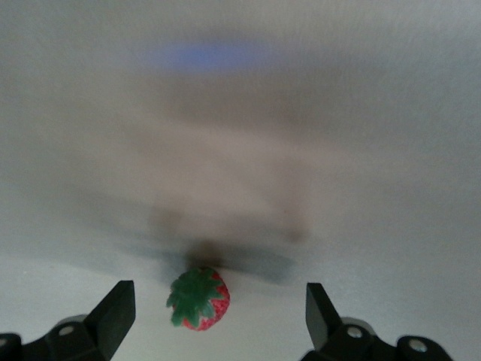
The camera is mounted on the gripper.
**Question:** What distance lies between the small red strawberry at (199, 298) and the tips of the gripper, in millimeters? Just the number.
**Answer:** 23

